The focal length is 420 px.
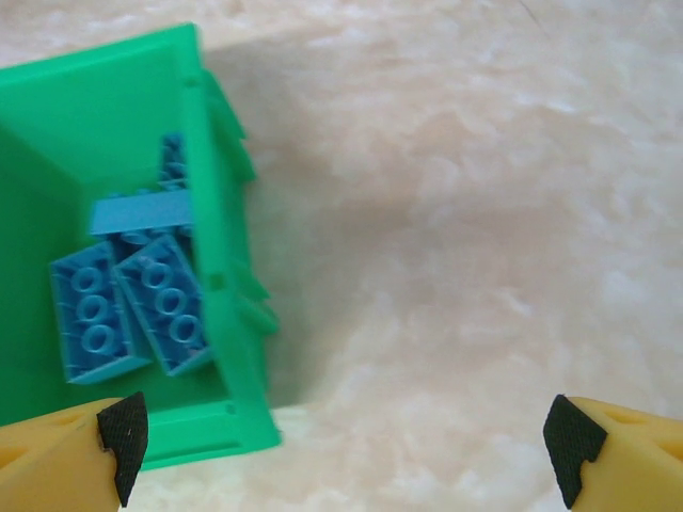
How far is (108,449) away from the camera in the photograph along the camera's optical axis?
8.1 centimetres

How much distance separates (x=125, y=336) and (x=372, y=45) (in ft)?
0.743

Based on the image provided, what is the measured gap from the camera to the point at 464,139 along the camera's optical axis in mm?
239

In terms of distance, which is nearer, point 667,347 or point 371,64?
point 667,347

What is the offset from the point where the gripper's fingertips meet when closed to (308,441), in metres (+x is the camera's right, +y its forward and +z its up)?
(-0.016, 0.101, -0.049)

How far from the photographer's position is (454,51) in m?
0.262

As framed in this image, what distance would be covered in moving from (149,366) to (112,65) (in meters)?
0.144

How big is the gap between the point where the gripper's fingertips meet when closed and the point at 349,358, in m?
0.113

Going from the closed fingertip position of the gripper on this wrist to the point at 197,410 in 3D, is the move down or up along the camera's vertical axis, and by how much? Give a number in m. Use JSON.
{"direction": "down", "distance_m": 0.023}

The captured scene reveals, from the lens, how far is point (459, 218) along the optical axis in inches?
8.80

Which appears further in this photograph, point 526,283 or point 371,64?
point 371,64

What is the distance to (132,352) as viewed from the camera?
19.0 cm

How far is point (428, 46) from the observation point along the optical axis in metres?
0.265

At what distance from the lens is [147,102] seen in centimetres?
21.0

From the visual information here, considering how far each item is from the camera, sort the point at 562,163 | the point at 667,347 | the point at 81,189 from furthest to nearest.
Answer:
the point at 81,189 → the point at 562,163 → the point at 667,347

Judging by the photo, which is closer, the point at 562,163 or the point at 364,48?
the point at 562,163

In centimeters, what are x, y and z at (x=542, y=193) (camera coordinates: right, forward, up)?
(10.7, 22.3, 3.6)

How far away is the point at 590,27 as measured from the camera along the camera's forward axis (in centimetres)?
25.6

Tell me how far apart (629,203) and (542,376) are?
10.3cm

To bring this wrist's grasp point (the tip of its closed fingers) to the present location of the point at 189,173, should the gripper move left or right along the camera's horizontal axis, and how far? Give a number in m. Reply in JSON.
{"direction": "left", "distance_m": 0.058}

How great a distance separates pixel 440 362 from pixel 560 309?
0.209 ft

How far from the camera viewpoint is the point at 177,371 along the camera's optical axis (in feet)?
0.605

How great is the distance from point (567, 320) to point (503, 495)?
3.32 inches

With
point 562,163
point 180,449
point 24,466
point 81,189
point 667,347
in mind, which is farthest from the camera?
point 81,189

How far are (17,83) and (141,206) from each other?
0.242 feet

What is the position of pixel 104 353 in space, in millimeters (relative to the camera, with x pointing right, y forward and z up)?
(-111, 195, -44)

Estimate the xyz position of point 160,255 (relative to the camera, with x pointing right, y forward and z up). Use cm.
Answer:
(-9.0, 20.9, 0.3)
